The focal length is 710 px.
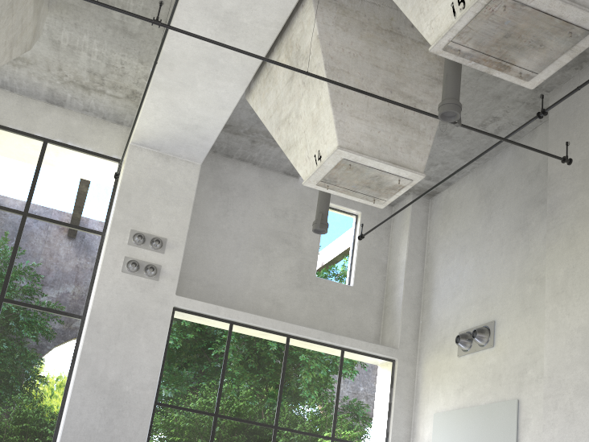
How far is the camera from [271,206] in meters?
14.9

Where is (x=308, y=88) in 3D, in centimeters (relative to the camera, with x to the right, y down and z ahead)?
(18, -171, 940)

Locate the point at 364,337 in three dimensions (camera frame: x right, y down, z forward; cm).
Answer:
(145, 243, 1465)

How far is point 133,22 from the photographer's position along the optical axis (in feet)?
37.2

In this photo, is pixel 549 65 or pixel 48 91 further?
pixel 48 91

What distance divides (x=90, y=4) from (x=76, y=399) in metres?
6.31

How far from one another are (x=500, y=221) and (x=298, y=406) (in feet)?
69.2

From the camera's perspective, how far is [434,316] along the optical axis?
1390 cm

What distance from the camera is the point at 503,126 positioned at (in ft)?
41.7

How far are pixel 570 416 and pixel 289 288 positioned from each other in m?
6.51

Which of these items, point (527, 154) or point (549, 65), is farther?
point (527, 154)

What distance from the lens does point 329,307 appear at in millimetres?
14590

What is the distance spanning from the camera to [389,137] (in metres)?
8.96

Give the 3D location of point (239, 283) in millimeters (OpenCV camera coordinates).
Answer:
(-1102, 1256, 14034)

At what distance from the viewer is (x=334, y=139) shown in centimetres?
874

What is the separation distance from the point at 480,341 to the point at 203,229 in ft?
18.8

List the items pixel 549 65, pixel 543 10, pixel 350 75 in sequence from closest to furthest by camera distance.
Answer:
pixel 543 10
pixel 549 65
pixel 350 75

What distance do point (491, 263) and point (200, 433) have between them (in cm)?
1706

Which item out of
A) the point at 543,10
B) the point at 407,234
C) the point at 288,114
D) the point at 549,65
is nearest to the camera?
the point at 543,10

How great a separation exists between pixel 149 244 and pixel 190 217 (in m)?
0.97

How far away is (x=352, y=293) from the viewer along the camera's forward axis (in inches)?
587

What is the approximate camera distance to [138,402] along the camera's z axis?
38.5ft

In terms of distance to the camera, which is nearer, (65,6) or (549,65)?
(549,65)
